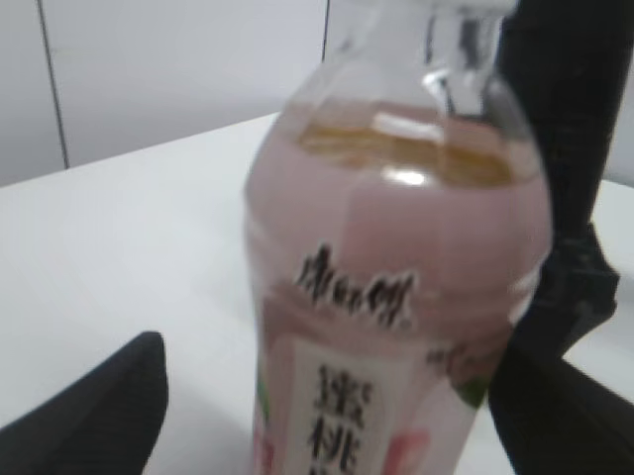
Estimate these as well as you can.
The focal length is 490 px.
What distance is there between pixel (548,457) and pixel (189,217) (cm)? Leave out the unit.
33
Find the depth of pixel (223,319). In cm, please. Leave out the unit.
29
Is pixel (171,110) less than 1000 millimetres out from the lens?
yep
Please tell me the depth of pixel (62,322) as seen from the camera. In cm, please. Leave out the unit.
27
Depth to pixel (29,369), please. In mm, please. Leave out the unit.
240
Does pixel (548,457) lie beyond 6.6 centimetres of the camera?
yep
